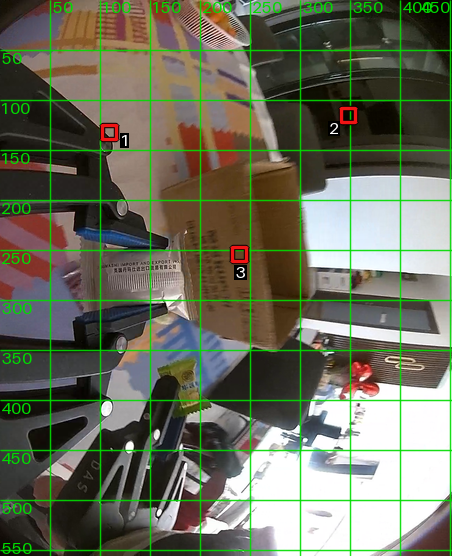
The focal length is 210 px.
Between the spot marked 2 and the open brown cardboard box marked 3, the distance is 143 in.
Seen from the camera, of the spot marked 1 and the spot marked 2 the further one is the spot marked 2.
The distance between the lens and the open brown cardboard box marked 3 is 9 in.
